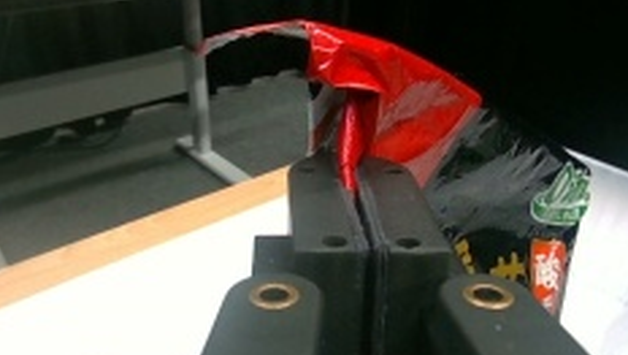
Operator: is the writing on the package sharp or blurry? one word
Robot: Blurry
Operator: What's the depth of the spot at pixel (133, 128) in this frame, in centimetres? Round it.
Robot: The image puts the spot at pixel (133, 128) at a depth of 228cm.
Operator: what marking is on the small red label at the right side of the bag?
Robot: It has white East Asian characters written vertically.
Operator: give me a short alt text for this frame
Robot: Black gripper pinching a shiny snack-style bag
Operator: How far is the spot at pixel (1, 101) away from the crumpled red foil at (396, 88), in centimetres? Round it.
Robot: The segment joining the spot at pixel (1, 101) and the crumpled red foil at (396, 88) has a length of 172cm.
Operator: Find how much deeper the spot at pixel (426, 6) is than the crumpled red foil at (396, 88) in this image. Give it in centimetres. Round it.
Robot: Taking the crumpled red foil at (396, 88) as the reference, the spot at pixel (426, 6) is farther away by 131cm.
